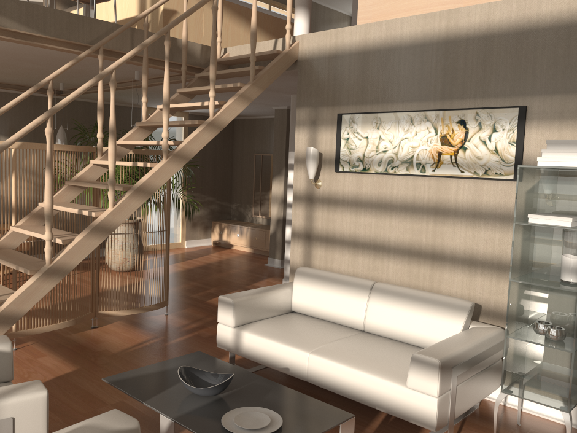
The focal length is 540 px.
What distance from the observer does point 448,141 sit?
12.8 feet

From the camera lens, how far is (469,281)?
12.6 feet

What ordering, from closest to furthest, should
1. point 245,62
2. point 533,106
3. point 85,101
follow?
1. point 533,106
2. point 245,62
3. point 85,101

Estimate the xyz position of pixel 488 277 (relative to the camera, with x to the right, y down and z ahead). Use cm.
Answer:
(138, 42, 376)

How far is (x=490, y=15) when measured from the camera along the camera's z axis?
3.67 m

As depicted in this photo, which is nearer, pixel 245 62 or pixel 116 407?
pixel 116 407

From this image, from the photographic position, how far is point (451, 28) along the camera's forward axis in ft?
12.7

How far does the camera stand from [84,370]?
397cm

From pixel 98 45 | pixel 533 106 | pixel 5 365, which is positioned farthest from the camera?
pixel 98 45

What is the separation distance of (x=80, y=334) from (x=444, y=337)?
10.2 ft

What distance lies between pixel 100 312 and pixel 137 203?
1.68 metres

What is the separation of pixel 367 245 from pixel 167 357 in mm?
1831

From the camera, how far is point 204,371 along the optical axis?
10.0 ft

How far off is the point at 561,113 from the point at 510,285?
1.18 m

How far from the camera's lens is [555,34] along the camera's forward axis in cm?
340

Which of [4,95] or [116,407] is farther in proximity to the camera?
[4,95]

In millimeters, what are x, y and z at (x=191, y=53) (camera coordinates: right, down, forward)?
(-945, -1586, 5268)

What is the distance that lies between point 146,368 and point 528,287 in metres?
2.34

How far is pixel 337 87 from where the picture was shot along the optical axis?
456 centimetres

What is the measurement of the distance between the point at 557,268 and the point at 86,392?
3.07 meters

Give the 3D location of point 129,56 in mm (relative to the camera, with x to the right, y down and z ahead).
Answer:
(-1061, -1071, 3627)

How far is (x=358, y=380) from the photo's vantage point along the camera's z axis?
317 cm
